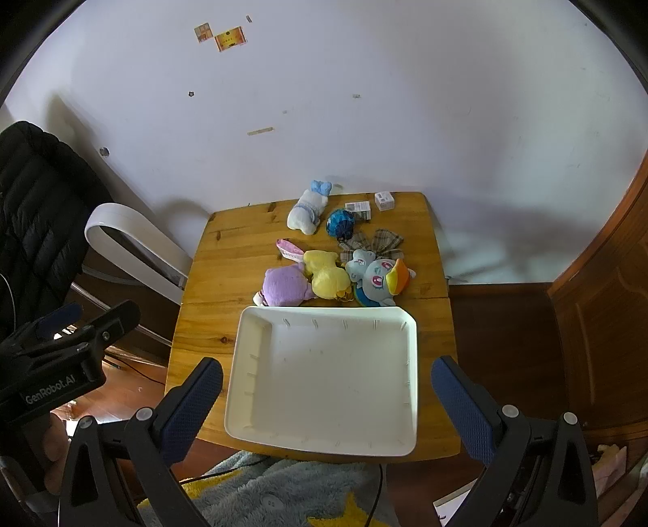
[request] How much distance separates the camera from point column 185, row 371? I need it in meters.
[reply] 0.40 m
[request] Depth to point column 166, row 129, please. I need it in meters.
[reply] 0.40 m
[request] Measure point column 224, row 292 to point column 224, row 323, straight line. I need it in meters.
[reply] 0.07 m
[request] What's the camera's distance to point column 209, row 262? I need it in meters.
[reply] 0.55 m
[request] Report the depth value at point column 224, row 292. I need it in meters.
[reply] 0.51 m
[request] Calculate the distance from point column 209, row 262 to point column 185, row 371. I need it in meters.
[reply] 0.26 m
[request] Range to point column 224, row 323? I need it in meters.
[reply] 0.47 m
